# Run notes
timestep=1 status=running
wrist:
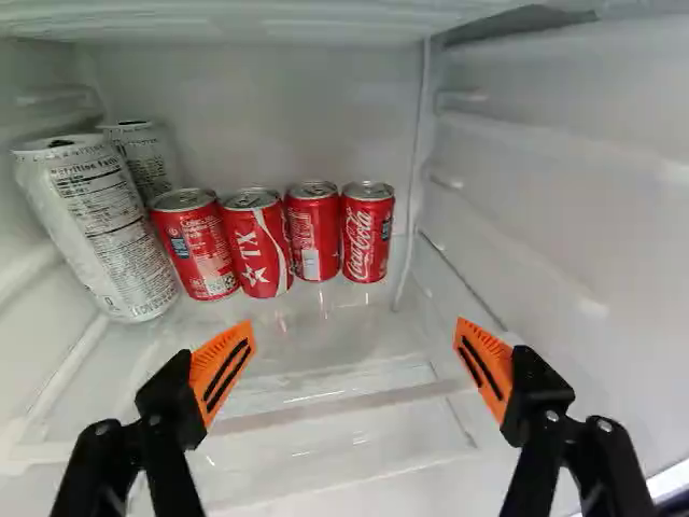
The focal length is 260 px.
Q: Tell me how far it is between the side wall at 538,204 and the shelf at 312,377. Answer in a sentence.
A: The Euclidean distance from the side wall at 538,204 to the shelf at 312,377 measures 0.356 metres.
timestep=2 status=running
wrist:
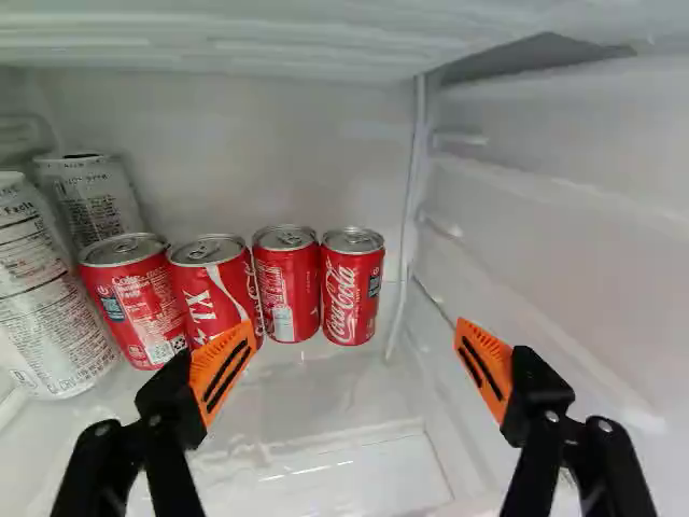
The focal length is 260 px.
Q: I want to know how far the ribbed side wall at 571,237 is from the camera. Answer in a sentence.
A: In this image, the depth of the ribbed side wall at 571,237 is roughly 0.152 metres.
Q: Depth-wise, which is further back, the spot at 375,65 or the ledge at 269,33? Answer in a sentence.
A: In this photo, of the spot at 375,65 and the ledge at 269,33, the more distant one is the spot at 375,65.
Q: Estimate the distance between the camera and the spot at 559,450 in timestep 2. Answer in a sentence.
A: The spot at 559,450 in timestep 2 lies at roughly 0.091 metres from the camera.
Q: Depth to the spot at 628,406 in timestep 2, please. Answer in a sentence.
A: The z-distance from the camera to the spot at 628,406 in timestep 2 is 0.128 metres.
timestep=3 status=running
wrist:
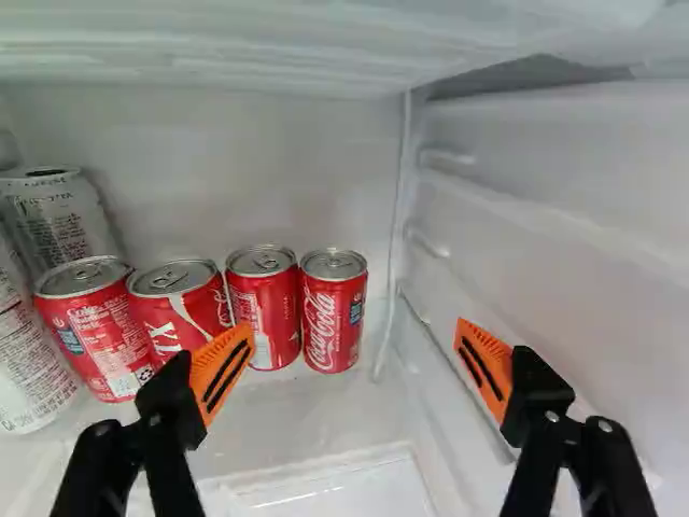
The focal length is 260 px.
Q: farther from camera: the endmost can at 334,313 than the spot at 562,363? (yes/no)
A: yes
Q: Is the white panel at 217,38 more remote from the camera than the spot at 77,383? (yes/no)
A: no
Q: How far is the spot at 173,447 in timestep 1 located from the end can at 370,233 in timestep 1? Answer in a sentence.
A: The straight-line distance between the spot at 173,447 in timestep 1 and the end can at 370,233 in timestep 1 is 0.214 metres.
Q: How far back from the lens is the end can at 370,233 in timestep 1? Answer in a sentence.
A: The estimated depth of the end can at 370,233 in timestep 1 from the camera is 0.261 metres.
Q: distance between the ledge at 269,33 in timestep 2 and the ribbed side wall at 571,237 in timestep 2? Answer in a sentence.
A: The real-world distance between the ledge at 269,33 in timestep 2 and the ribbed side wall at 571,237 in timestep 2 is approximately 0.195 metres.
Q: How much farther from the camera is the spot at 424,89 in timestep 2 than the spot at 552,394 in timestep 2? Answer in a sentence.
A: Relative to the camera, the spot at 424,89 in timestep 2 is deeper than the spot at 552,394 in timestep 2 by 0.165 metres.
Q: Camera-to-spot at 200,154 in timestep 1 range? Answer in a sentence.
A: The scene depth at the spot at 200,154 in timestep 1 is 0.299 metres.
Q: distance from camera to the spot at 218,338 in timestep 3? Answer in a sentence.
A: As far as I can tell, the spot at 218,338 in timestep 3 is 0.148 metres from the camera.
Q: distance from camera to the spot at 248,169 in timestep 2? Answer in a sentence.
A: The image puts the spot at 248,169 in timestep 2 at a depth of 0.270 metres.
